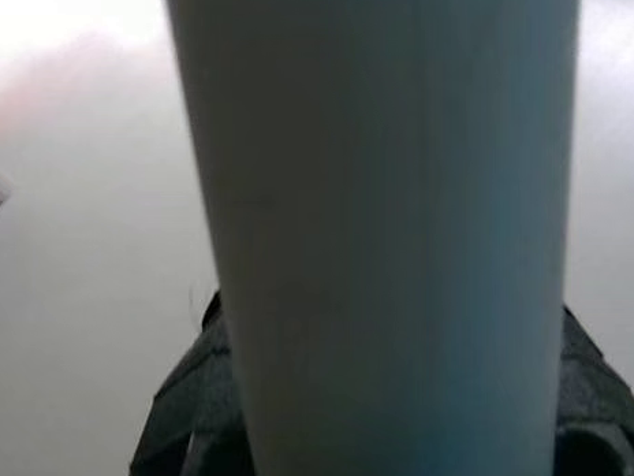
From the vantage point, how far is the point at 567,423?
61mm

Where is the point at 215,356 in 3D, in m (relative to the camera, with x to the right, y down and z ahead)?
(-0.012, 0.014, 0.069)

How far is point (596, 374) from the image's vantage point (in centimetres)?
6.6

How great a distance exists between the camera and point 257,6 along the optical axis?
5.4 cm

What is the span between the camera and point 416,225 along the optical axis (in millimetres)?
58

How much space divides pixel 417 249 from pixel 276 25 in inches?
1.06

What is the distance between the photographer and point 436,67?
5.2 cm

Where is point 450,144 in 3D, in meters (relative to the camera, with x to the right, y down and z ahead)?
(0.013, -0.009, 0.056)

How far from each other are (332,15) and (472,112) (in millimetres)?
17

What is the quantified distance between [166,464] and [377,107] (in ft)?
0.14

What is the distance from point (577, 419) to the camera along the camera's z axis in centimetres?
6.1

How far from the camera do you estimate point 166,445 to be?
0.06m

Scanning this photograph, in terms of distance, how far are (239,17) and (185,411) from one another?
0.04 m

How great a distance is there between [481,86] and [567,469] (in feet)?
0.14

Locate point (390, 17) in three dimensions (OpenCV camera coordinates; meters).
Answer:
(0.007, -0.021, 0.051)

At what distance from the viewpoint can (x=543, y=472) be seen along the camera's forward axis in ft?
0.20

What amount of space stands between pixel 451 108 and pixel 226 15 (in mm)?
25

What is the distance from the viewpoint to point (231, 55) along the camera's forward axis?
57 mm
